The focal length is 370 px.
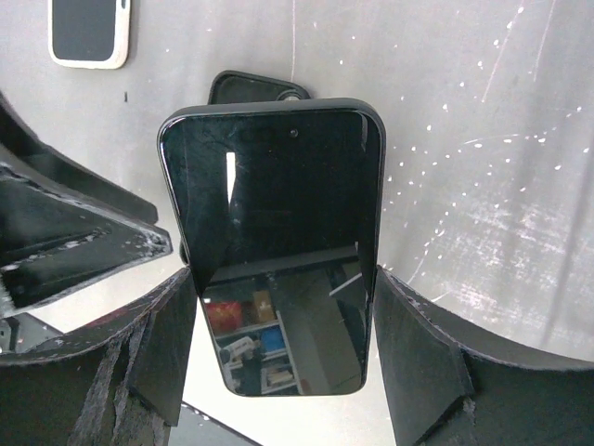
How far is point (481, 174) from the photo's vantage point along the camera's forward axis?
220 mm

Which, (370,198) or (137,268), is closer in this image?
(370,198)

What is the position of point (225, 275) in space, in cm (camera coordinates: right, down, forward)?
(-2.7, 1.9, 13.9)

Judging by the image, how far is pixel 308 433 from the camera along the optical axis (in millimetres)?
281

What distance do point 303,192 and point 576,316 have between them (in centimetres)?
19.8

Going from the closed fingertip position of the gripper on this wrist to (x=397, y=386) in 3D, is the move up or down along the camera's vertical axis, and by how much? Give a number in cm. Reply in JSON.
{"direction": "down", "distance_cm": 3.1}

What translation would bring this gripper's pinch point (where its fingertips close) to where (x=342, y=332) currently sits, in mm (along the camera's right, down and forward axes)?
(23, 25, 5)

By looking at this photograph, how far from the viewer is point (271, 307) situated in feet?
0.481

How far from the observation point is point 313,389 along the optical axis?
0.176 metres

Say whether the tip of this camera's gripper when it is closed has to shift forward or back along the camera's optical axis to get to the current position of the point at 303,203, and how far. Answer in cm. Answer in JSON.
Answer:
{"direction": "back", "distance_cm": 2.5}

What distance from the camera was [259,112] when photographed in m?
0.109

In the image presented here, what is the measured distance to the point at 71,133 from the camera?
322 millimetres

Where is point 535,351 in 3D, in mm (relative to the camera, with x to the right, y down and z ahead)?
(47, 25, 70)

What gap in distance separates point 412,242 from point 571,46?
0.454 ft

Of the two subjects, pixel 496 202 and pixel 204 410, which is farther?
pixel 204 410

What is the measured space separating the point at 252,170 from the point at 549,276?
0.198 meters

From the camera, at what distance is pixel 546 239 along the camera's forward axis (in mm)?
213

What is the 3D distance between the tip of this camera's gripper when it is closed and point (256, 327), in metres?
0.026

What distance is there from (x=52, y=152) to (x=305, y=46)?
0.173 metres

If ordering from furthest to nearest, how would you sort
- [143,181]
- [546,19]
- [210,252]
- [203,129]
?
[143,181] → [546,19] → [210,252] → [203,129]

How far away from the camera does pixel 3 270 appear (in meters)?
0.159

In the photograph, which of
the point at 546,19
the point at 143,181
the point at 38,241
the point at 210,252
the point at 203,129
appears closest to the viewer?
the point at 203,129

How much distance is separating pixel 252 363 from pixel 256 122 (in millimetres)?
108

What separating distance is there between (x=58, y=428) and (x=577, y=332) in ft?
0.851

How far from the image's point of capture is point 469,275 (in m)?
0.230

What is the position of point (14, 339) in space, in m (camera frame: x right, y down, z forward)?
(-0.297, 0.119, 0.377)

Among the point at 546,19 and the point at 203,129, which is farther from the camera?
the point at 546,19
